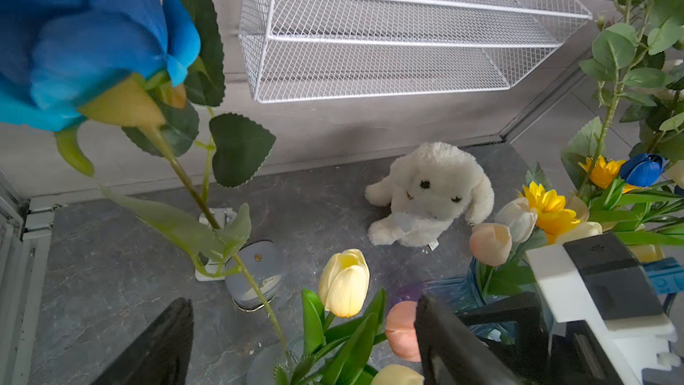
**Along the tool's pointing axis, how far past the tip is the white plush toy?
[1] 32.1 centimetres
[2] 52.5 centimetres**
1

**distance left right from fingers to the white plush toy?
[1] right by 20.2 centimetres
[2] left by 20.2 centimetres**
1

